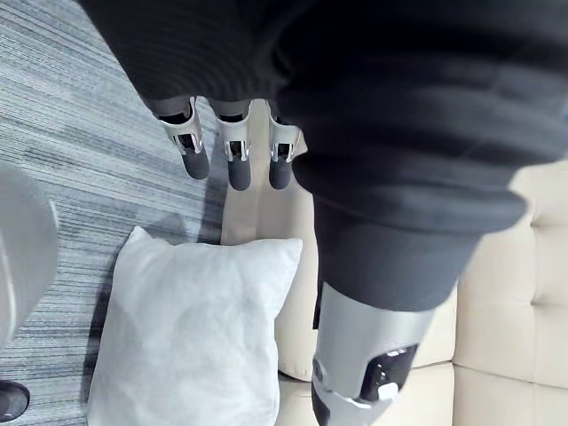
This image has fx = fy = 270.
Distance from point (59,202) to point (168,410) in m? No need to be exact.
=> 0.39 m
Guess how far point (59,202) is from the lens. Answer in m. No need to be exact.
=> 0.48 m
How far does point (247,48) lie from the point of view of this shot in m? No need to be exact.
=> 0.06 m
